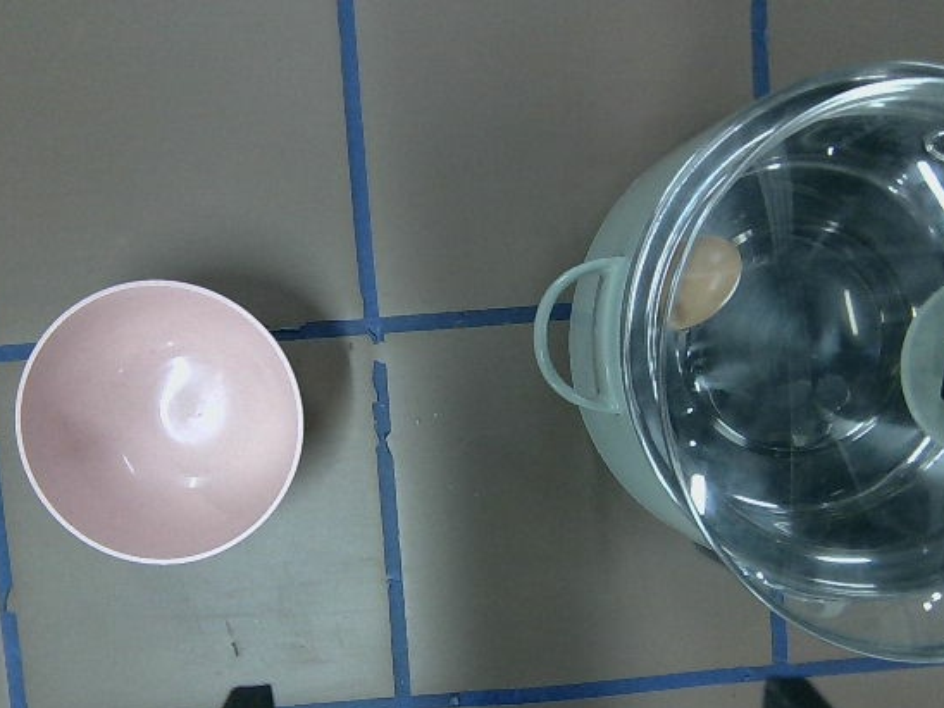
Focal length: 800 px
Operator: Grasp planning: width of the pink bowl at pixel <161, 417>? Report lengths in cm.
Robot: 14.3 cm
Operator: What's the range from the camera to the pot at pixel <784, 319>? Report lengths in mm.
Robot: 449 mm
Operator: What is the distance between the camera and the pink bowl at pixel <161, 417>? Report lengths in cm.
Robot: 47.5 cm
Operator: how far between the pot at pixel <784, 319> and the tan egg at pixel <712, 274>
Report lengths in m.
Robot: 0.067 m
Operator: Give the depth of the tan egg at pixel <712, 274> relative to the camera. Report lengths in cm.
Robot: 41.2 cm
